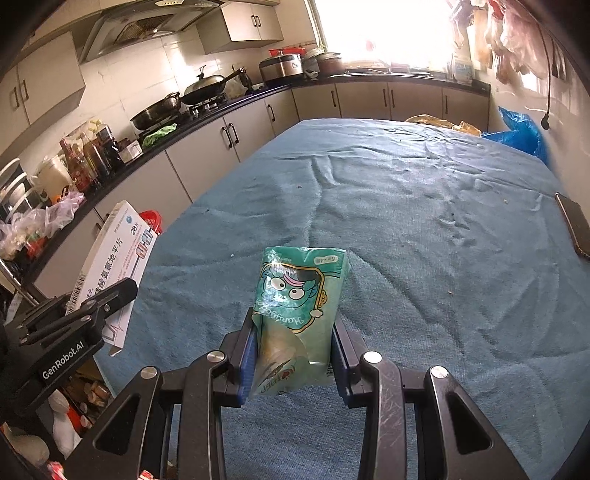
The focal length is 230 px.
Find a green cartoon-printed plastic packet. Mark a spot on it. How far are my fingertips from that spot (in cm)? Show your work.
Where the fingertips would meet: at (292, 317), depth ≈ 12.9 cm
Green cartoon-printed plastic packet: at (299, 282), depth ≈ 11.7 cm
Forward = object depth - fingertip depth = 11.7 - 12.9 = -1.2 cm
Right of the fingertips ≈ 0.4 cm
Down from the fingertips ≈ -2.2 cm
Distance = √(forward² + right² + down²) = √((-1.2)² + 0.4² + (-2.2)²) = 2.5 cm
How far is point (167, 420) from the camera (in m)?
0.06
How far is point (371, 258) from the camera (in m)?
0.19
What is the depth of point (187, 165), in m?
0.91
